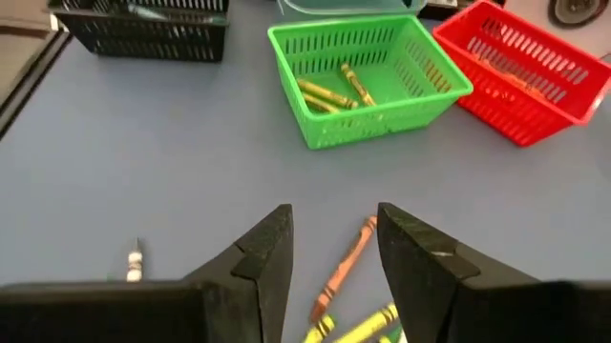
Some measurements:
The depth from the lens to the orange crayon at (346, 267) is 220mm.
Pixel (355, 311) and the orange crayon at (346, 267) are 29mm apart.
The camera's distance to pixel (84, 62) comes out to 304mm.
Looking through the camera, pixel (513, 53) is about 350mm away.
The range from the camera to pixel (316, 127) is 235mm.
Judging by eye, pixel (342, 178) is 266mm from the camera.
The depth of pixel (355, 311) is 210mm.
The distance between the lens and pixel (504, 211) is 267mm.
